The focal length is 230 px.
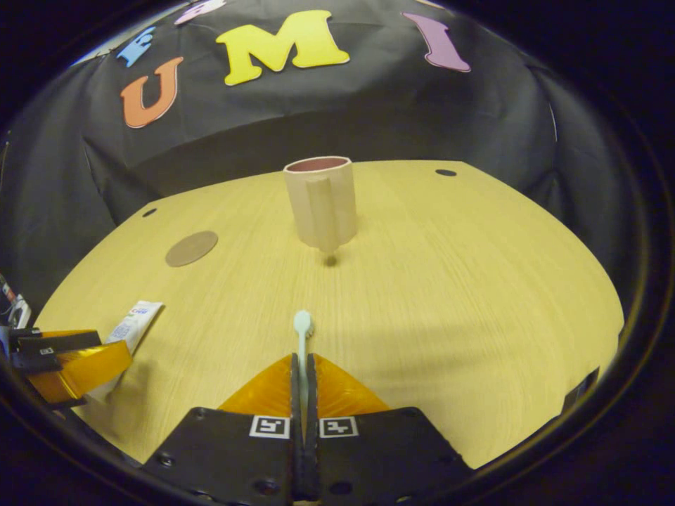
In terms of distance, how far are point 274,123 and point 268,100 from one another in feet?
0.28

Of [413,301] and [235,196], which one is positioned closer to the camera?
[413,301]

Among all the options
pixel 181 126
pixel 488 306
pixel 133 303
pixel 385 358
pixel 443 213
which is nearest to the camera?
pixel 385 358

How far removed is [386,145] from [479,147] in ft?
1.01

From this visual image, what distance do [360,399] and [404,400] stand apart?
59 millimetres

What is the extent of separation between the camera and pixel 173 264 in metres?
0.27

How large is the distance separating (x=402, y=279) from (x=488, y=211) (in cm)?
24.5

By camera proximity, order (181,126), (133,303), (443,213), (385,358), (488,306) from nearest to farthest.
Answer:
1. (385,358)
2. (488,306)
3. (133,303)
4. (443,213)
5. (181,126)

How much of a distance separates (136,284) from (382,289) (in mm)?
351

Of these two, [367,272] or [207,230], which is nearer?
[367,272]

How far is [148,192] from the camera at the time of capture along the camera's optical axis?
58.9 cm

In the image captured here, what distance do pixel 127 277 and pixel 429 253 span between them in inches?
18.33

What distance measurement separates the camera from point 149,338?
16.2cm

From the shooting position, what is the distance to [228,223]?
14.13 inches

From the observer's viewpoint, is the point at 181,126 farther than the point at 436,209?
Yes

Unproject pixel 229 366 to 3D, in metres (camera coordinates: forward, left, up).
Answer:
(0.146, 0.085, -0.106)

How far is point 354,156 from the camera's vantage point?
0.58 m

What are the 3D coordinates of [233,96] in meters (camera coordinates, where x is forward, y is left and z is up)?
(0.427, 0.264, 0.504)

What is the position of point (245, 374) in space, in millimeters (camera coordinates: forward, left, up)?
(141, 69, -108)

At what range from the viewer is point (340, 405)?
0.267 ft

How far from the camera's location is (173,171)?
1.805 feet

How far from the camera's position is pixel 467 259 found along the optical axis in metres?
0.23

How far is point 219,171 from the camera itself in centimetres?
58.2
